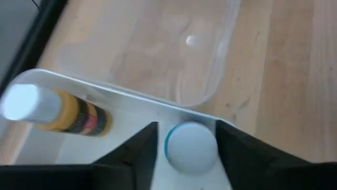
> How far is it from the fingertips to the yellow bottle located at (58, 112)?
9.6 centimetres.
